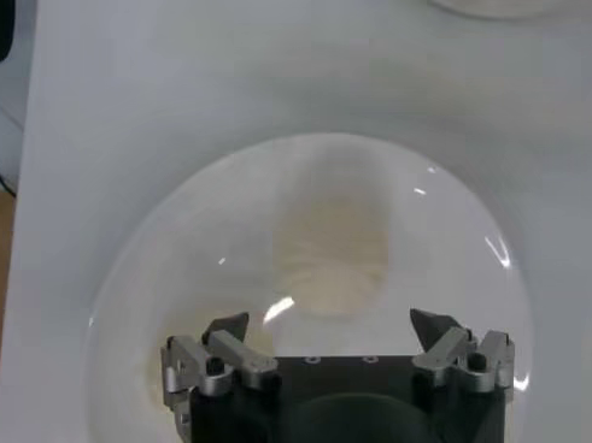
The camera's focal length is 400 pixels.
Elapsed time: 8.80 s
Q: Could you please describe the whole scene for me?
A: A robot gripper with two silver and black fingers is held over a shiny white plate on a white table. A pale, round, bun-like item with faint ridges sits on the plate, and another pale shape is partly hidden behind the gripper. The edge of another pale, rounded object shows at the top right.
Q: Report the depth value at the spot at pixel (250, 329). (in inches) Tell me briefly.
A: The camera is 10.8 in from the spot at pixel (250, 329).
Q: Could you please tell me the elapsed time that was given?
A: 8.80 s
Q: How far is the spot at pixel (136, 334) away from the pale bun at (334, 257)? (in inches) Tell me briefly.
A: Roughly 5.5 in in a straight line.
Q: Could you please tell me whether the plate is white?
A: Yes, it is white.
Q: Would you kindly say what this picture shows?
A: It shows a gripper above a white plate holding a pale, round, bun-like item.
